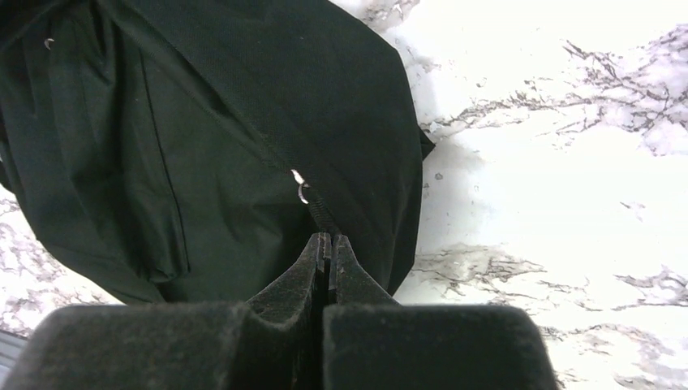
**Question:** In terms of distance from the camera, does the point at (338, 258) exceed the point at (569, 295)? Write 1 for yes and 0 for no.
**Answer:** 0

**Question:** depth check: the point at (57, 34) beyond the point at (292, 309)? Write 1 for yes and 0 for no.
**Answer:** 1

**Question:** Depth to the point at (492, 242), please.
**Answer:** ~26.2 cm

